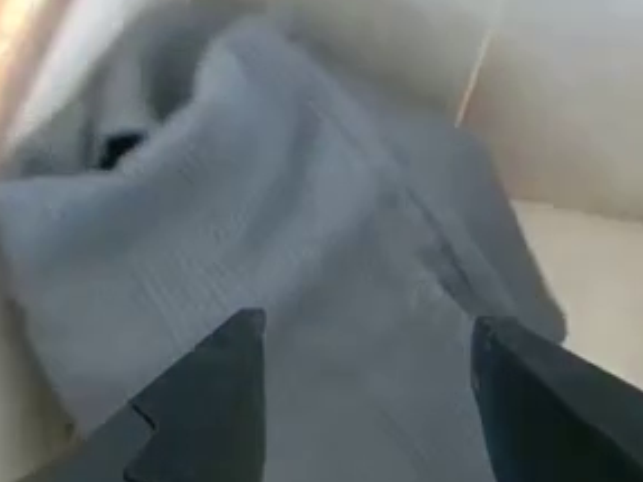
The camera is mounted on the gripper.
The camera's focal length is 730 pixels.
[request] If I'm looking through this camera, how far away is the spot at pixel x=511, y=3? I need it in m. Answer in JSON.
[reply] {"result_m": 0.298}
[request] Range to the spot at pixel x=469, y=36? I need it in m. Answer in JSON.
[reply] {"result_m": 0.315}
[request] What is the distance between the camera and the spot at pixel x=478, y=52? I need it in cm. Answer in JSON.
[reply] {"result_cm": 32.1}
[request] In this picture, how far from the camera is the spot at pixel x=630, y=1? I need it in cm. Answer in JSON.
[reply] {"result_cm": 28.5}
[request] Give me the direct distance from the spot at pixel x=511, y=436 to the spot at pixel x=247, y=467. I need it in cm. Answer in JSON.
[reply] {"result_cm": 3.3}
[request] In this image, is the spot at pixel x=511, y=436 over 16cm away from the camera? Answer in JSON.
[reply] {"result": false}
